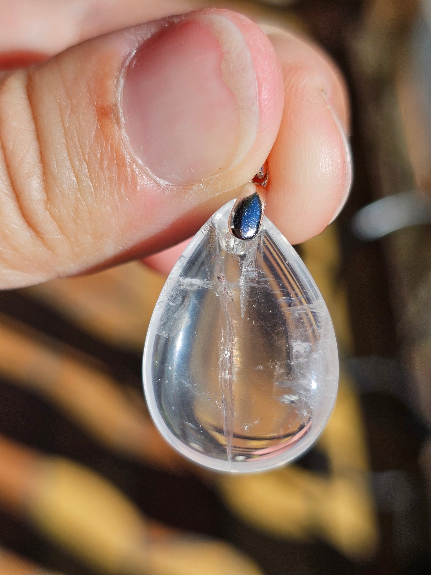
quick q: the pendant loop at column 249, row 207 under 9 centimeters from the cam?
yes
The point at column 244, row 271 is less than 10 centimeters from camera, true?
yes
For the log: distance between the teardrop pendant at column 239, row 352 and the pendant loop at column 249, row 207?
1.2 centimeters
